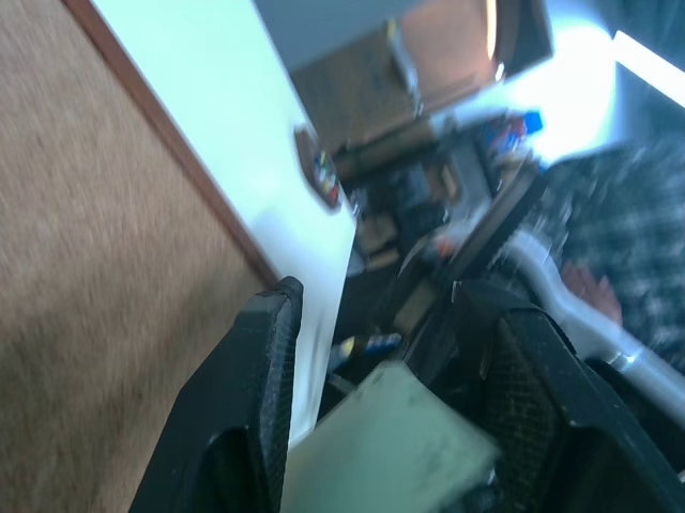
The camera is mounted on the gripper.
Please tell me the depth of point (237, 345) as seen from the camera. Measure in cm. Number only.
7.2
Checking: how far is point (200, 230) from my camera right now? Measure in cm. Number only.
20.8
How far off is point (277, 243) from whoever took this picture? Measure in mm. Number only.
326
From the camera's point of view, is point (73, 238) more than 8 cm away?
Yes
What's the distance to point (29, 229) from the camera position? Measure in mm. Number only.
121
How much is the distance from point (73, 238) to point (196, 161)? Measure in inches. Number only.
4.0
